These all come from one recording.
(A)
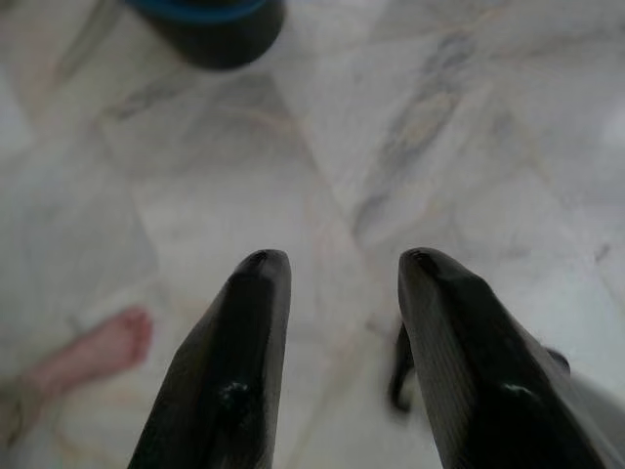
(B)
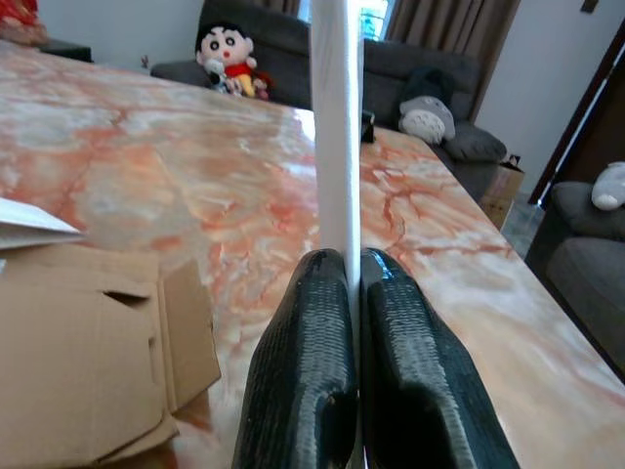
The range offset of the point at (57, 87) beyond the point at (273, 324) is 22.4 in.
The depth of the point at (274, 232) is 14.6 in.
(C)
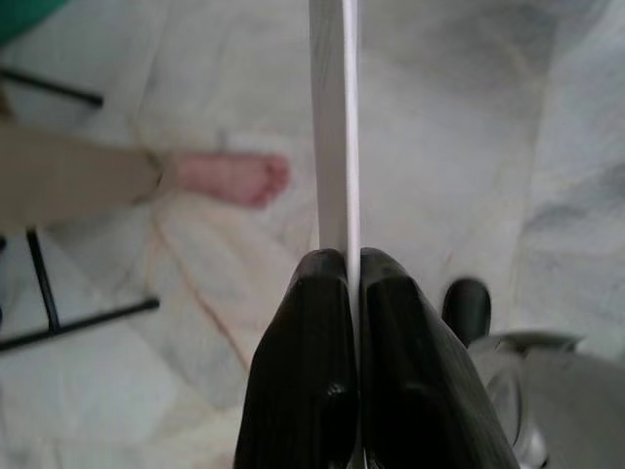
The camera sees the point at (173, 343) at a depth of 30.4 in.
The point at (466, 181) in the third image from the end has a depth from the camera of 25.8 in.
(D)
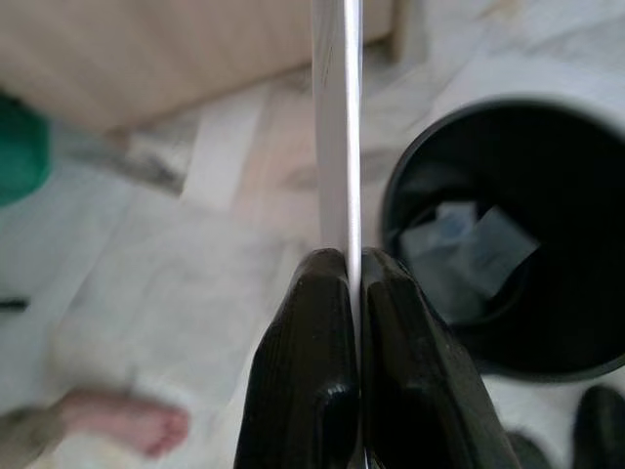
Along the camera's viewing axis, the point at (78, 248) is 32.8 in out.
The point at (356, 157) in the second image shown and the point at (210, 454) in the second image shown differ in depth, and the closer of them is the point at (356, 157) in the second image shown.
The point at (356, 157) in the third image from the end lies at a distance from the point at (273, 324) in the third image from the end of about 1.4 in.
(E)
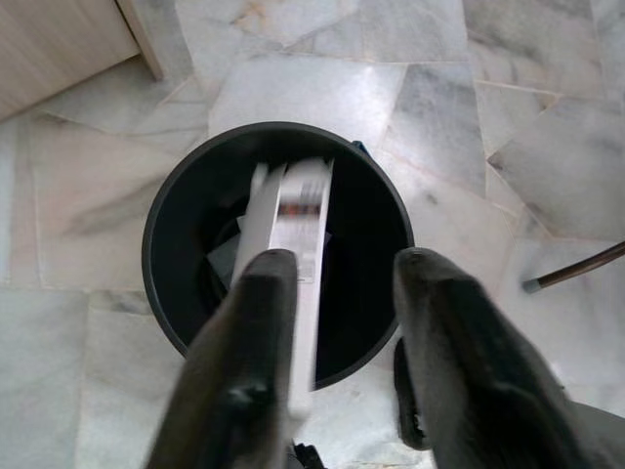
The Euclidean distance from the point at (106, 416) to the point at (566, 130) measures 41.0 in.
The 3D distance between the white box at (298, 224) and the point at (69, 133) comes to 18.7 in.
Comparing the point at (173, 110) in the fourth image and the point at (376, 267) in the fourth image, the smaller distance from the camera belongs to the point at (376, 267) in the fourth image.
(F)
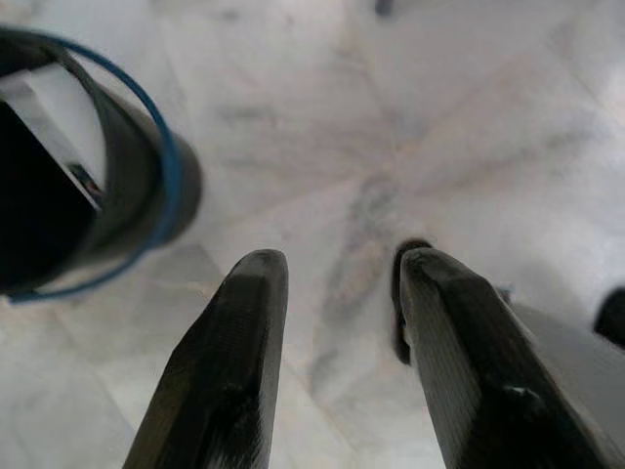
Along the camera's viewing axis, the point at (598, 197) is 23.2 in out.
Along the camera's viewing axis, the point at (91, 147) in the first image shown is 32.1 in out.
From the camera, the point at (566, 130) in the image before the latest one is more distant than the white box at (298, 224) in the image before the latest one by 15.4 in.
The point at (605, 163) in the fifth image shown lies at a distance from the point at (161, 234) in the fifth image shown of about 36.4 in.
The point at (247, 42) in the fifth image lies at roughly 29.1 in from the camera.
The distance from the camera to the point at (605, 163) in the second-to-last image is 34.2 in.
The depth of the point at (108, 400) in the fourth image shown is 28.0 in.
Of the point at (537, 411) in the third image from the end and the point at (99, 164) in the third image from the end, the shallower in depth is the point at (537, 411) in the third image from the end.
